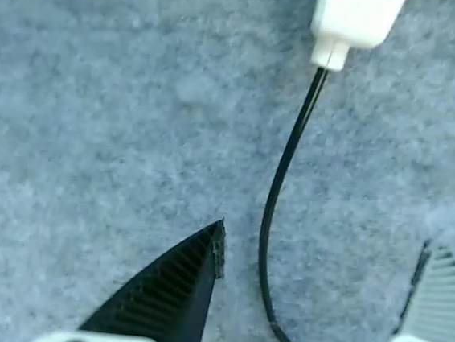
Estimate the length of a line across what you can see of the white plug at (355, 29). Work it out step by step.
Real size: about 1.9 cm
Edges: (312, 29), (390, 29)
Size in the image = 390 - 312 = 78 px
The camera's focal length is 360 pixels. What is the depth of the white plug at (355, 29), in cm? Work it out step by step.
Depth = focal length * real size / size in the image = 360 * 1.9 / 78 = 8.8 cm
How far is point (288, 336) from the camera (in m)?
0.16
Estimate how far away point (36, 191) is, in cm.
14.8
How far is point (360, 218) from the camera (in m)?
0.14
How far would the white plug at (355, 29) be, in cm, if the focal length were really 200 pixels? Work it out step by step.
Depth = focal length * real size / size in the image = 200 * 1.9 / 78 = 4.9 cm
